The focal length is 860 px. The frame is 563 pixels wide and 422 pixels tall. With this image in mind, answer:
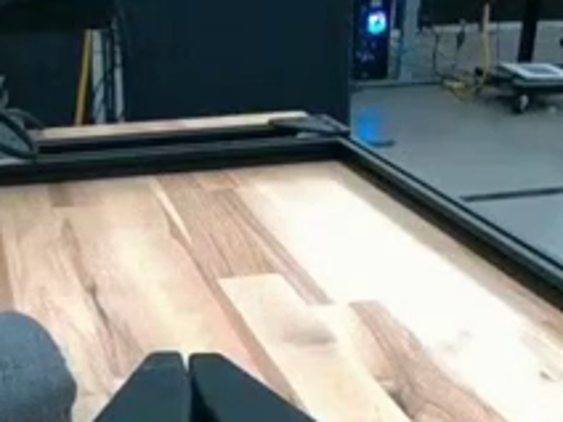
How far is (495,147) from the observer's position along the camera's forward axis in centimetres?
424.0

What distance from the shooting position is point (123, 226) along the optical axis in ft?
2.106

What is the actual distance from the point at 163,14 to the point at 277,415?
2.589 meters

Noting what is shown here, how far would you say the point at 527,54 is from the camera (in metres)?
5.296

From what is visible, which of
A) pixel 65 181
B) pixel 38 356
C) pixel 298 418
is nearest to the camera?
pixel 298 418

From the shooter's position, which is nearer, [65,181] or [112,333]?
[112,333]

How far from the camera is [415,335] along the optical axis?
19.87 inches

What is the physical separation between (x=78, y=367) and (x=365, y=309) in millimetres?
181

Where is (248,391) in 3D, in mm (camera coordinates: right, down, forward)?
(-4, 19, 91)

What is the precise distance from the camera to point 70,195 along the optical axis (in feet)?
2.300

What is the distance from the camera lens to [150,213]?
0.669 meters

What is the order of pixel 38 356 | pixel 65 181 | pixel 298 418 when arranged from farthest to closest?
1. pixel 65 181
2. pixel 38 356
3. pixel 298 418

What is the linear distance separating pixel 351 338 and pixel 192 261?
5.41 inches

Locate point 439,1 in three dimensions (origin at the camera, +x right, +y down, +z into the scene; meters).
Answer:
(0.893, -1.229, 5.403)

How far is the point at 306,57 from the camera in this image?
2866 millimetres

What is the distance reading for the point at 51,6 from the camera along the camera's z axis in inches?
44.84

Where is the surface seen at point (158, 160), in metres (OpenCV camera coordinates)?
(-0.112, -0.045, 0.770)

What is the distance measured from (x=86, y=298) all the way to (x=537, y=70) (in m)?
4.915

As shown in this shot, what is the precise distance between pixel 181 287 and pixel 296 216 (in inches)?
6.18

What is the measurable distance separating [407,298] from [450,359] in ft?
0.245

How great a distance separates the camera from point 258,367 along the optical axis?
1.506 feet

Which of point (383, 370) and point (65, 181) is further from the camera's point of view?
point (65, 181)

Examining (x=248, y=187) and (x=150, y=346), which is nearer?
(x=150, y=346)
